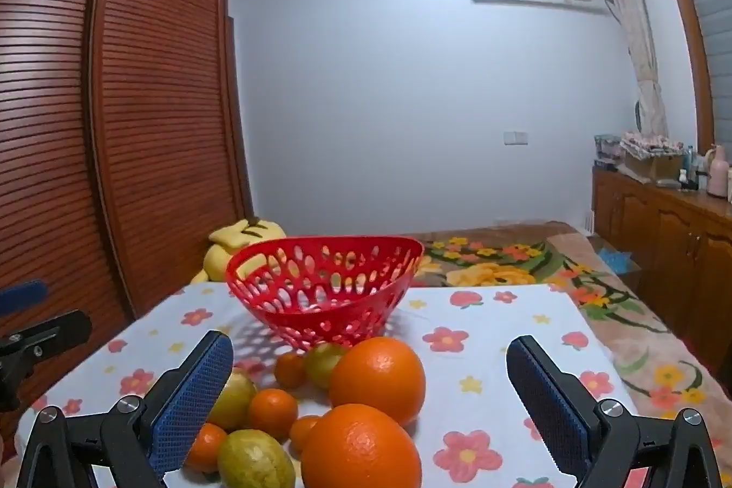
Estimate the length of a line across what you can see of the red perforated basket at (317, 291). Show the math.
Real size: about 18.2 cm
Edge pixels: (231, 293), (404, 293)
Apparent size = 404 - 231 = 173 px
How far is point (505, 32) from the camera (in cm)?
174.1
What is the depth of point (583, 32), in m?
1.605
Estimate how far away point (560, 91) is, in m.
1.793
